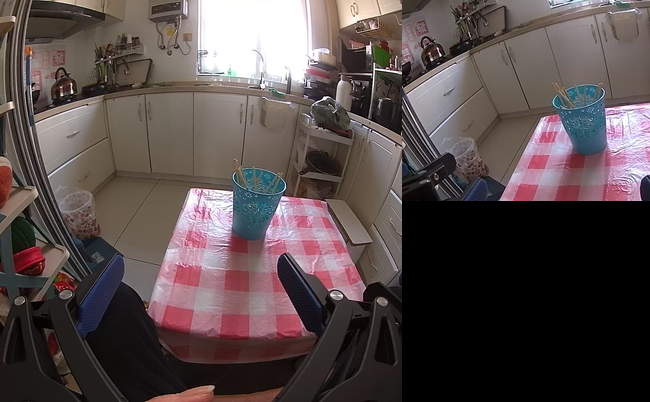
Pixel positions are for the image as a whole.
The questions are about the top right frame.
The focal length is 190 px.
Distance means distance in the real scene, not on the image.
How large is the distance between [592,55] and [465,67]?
1069mm

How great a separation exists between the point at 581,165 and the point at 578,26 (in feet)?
3.48

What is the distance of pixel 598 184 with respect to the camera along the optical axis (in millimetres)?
377

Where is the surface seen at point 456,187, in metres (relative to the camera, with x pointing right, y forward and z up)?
(-0.333, 0.754, -0.373)

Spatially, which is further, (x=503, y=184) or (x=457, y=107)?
(x=457, y=107)

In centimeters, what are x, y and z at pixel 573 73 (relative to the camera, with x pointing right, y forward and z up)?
(35.9, 141.9, 20.9)

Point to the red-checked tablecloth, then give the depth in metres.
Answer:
[595, 197], 0.349 metres

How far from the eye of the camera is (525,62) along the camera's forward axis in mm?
1533

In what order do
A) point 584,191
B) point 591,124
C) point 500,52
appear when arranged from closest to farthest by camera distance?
point 584,191
point 591,124
point 500,52

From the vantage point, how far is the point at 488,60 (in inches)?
65.28

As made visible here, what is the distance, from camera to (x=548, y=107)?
5.469 feet

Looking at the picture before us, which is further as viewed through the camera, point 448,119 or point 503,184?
point 448,119

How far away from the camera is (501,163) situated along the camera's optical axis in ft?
4.30

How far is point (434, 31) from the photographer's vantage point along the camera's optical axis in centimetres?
192.5

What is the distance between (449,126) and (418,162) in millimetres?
772

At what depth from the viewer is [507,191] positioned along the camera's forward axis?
460 mm

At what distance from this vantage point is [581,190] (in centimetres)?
38.2

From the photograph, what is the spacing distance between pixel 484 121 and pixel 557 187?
141.0 cm
